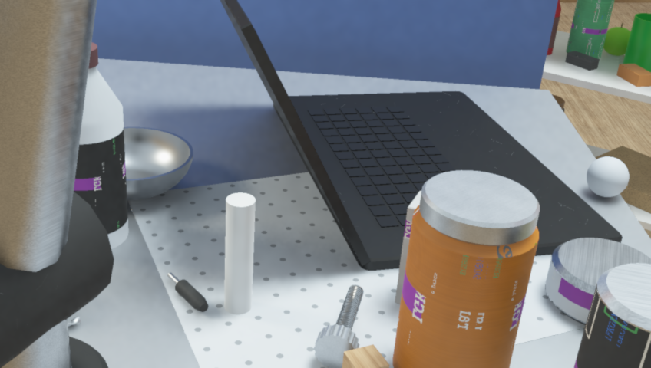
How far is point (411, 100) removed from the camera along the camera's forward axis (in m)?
0.961

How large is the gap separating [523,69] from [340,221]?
2.022ft

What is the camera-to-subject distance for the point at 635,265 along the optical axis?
450mm

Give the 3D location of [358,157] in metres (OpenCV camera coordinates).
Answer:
(0.034, -0.027, 0.805)

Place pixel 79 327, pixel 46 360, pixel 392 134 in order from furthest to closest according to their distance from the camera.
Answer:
1. pixel 392 134
2. pixel 79 327
3. pixel 46 360

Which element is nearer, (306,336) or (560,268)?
(306,336)

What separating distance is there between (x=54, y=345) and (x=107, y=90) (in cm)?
23.9

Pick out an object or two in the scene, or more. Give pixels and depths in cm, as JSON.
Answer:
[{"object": "plug", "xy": [190, 294], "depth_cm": 58.4}, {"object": "bolt", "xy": [341, 332], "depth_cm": 52.7}]

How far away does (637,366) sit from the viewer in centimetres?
41.4

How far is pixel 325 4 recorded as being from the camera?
1.094 m

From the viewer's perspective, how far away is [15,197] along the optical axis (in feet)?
1.186

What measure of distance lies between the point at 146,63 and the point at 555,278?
0.638m

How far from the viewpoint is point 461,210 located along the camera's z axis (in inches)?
18.09

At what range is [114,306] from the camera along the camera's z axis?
581 mm

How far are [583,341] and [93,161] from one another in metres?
0.371

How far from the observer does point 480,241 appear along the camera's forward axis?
0.452m

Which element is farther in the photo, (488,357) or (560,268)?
(560,268)

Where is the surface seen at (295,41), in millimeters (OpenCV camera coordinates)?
(-42, -198, 1118)
